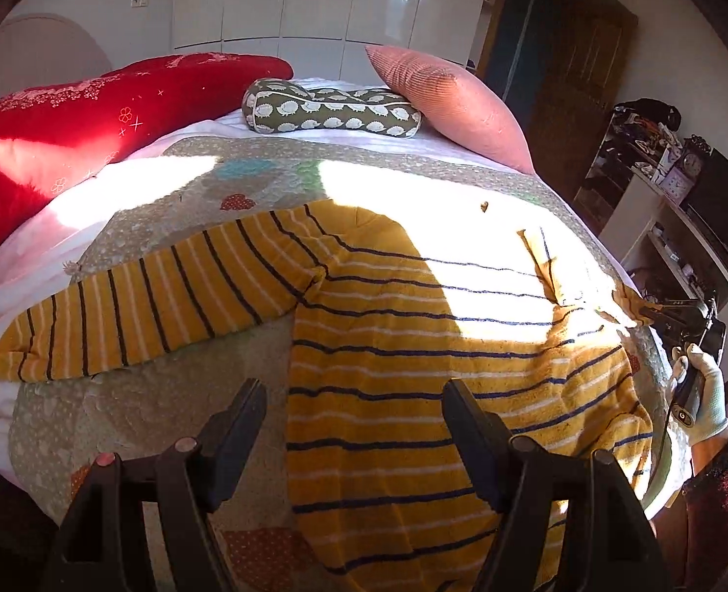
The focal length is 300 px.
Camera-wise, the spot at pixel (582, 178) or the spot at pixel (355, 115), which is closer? The spot at pixel (355, 115)
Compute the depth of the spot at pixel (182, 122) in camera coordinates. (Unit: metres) About 0.516 m
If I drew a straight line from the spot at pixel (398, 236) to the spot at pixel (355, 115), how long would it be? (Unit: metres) About 0.411 m
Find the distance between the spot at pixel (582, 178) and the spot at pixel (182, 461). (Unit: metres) About 2.688 m
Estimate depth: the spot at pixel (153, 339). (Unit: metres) About 0.213 m
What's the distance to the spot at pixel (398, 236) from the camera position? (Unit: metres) About 0.356 m
